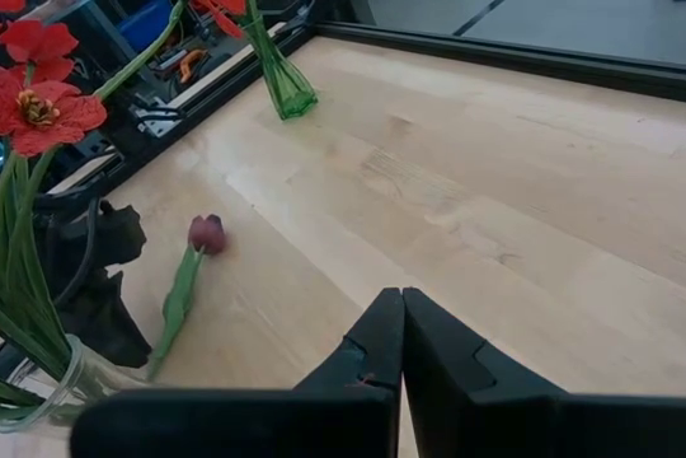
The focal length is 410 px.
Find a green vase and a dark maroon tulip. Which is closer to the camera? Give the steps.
Green vase: pixel (291, 90), depth ≈ 55.4 cm
Dark maroon tulip: pixel (206, 233), depth ≈ 42.8 cm
Comparison: 42.8 < 55.4
Closer to the camera: dark maroon tulip
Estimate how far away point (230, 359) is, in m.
0.340
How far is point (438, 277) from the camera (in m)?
0.313
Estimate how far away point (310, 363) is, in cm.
30.7
